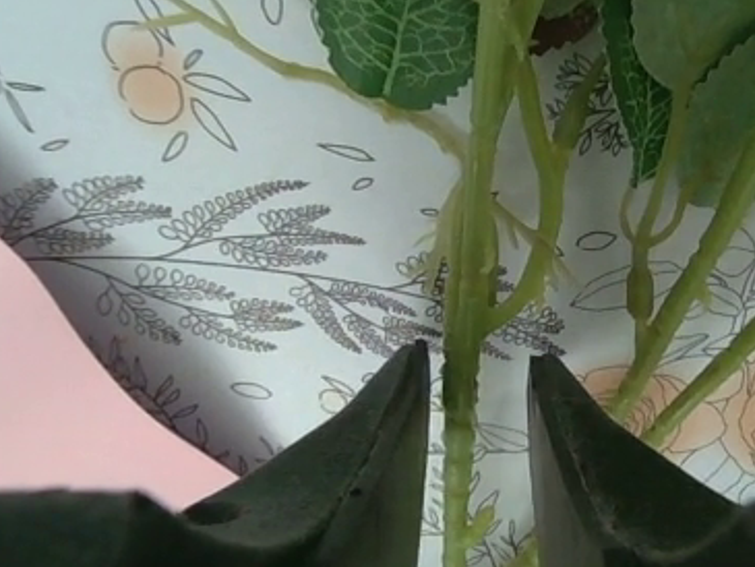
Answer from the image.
Question: Looking at this frame, how far are the fingertips from the loose artificial flowers located at [482, 121], in mm?
Answer: ~49 millimetres.

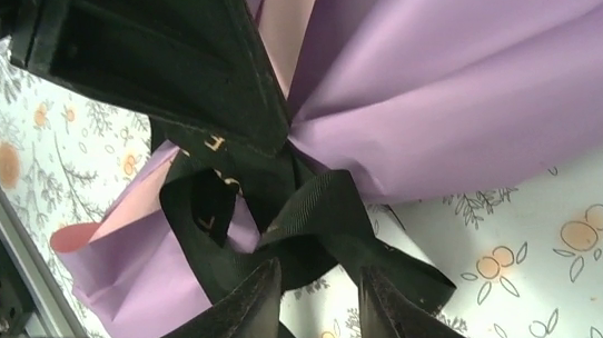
Question: Looking at this frame, how far are the fingertips from the ribbon located at [316, 214], in mm?
Answer: ~24 millimetres.

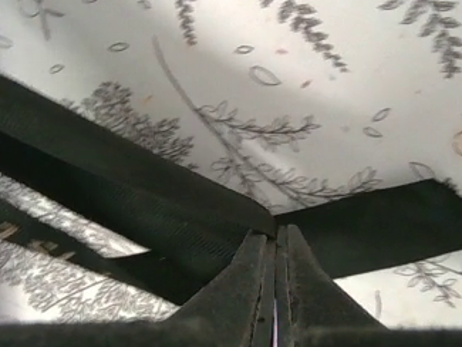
Question: Looking at this frame, how far are the fingertips from the ribbon located at [43, 145], in mm?
Answer: ~64 millimetres.

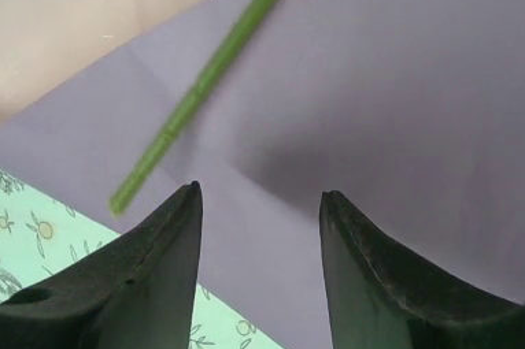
Question: Looking at this frame, how far are the fingertips from the paper located at [442, 80], in mm?
Answer: ~67 millimetres.

